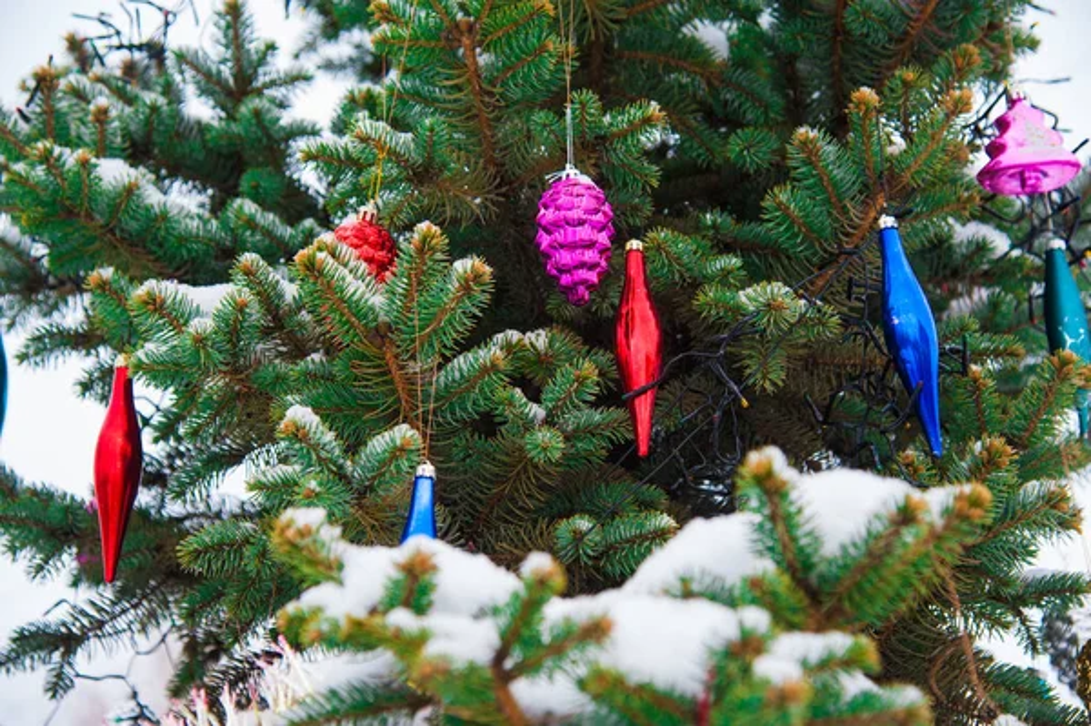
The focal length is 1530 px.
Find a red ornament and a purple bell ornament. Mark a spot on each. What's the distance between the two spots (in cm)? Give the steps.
Red ornament: pixel (117, 468), depth ≈ 96.2 cm
Purple bell ornament: pixel (1026, 153), depth ≈ 99.2 cm
Gap across the image ≈ 61.6 cm
Depth gap = 99.2 - 96.2 = 3.0 cm
Distance = sqrt(gap across the image^2 + depth gap^2) = sqrt(61.6^2 + 3.0^2) = 61.7 cm
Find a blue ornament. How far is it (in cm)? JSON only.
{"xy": [910, 332], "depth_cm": 85.5}
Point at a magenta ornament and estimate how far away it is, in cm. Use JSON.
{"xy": [575, 235], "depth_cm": 89.6}
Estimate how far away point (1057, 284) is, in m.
1.001
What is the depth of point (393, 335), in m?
0.860
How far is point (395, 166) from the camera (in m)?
0.954
